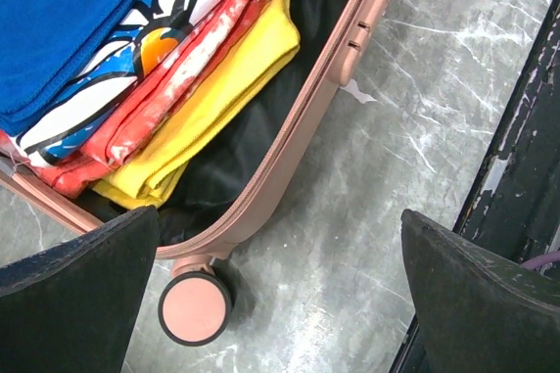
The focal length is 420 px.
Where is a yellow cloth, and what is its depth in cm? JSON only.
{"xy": [139, 185], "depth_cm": 32.3}
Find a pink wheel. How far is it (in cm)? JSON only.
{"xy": [194, 303], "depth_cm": 31.6}
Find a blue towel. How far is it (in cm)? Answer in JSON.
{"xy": [7, 52], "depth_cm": 32.0}
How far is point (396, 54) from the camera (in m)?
0.39
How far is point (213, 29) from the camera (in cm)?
32.4
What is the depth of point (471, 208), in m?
0.34
